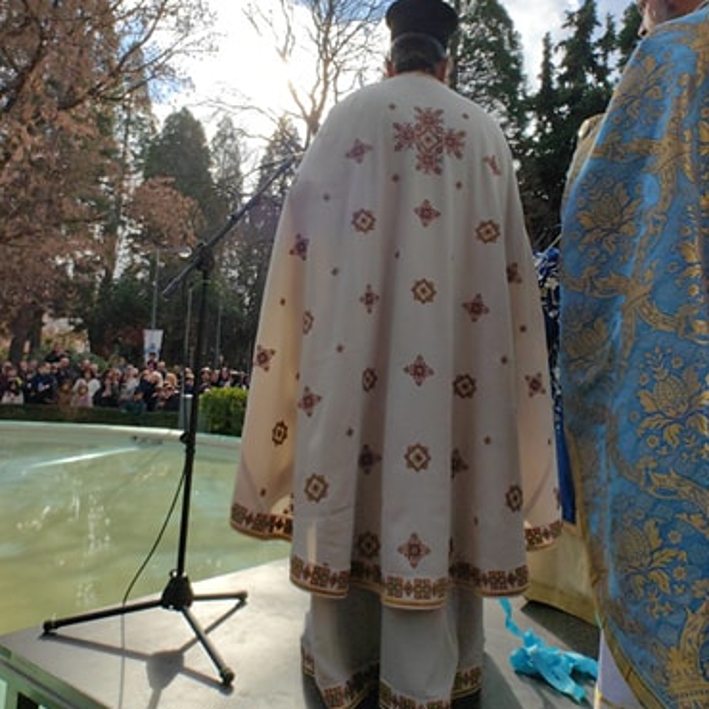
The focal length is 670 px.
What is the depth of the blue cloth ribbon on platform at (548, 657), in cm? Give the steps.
Opposite edges: (499, 605), (598, 671)
Physical size ≈ 26.9 cm
Apparent size = √((598 - 499)² + (671 - 605)²) = 119 px
Depth = focal length · physical size / apparent size = 670 · 26.9 / 119 = 151.5 cm
